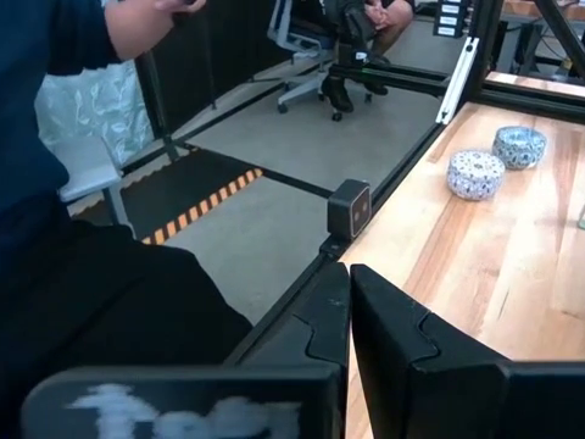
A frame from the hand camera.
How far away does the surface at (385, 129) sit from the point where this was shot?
239.3 cm
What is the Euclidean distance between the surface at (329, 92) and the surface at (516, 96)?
202.0 cm
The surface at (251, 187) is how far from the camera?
197.7 cm
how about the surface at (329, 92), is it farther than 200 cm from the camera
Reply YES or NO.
YES
